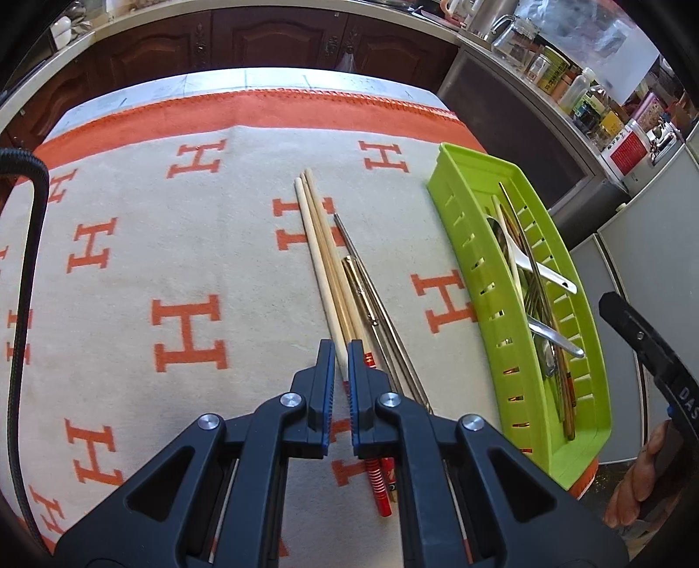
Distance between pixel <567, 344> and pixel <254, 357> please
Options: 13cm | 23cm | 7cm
23cm
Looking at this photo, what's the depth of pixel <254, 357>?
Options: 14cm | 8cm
14cm
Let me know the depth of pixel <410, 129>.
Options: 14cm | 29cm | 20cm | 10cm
29cm
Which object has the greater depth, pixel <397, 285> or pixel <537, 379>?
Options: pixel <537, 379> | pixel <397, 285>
pixel <397, 285>
